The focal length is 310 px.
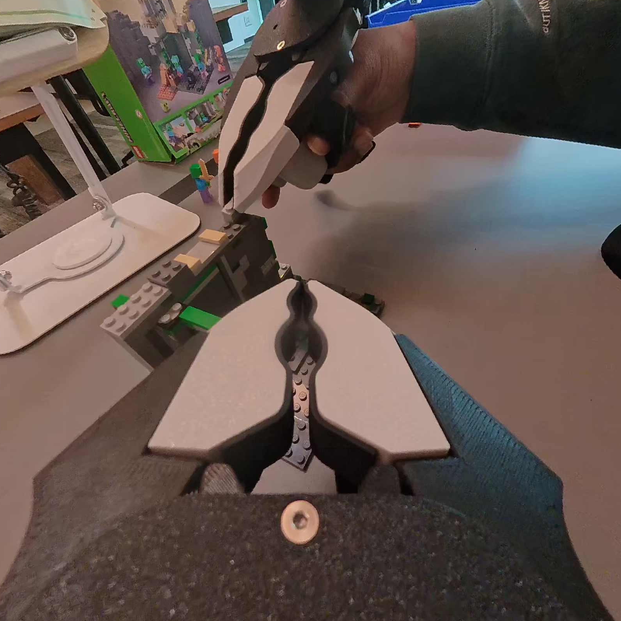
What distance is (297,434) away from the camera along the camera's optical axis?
0.18 metres

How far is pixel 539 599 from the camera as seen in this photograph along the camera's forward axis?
43mm

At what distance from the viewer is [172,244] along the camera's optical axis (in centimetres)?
32.9

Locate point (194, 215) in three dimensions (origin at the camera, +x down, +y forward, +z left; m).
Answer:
(-0.111, 0.361, 0.135)

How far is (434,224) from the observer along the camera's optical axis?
0.29m

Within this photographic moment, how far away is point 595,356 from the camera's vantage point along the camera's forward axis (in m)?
0.19

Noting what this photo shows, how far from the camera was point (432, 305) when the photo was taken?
23.2 cm

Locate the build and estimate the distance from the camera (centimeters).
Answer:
(243, 256), 20.3 centimeters

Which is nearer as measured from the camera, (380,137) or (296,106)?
(296,106)

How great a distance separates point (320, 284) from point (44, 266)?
1.214 feet

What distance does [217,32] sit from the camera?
48.4cm

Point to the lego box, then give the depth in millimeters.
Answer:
(158,54), 419 millimeters

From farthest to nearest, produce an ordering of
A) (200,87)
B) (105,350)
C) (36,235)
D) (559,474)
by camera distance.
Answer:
1. (200,87)
2. (36,235)
3. (105,350)
4. (559,474)

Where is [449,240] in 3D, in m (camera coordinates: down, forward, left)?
(-0.062, 0.274, -0.122)

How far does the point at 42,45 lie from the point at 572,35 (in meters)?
0.38

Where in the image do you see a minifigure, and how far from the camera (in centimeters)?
(203,181), 36.2 centimeters

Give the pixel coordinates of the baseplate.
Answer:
[302,401]

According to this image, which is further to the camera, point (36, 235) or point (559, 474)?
point (36, 235)

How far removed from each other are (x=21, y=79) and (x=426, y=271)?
36.4cm

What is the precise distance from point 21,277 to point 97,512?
397 mm

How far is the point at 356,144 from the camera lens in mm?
231
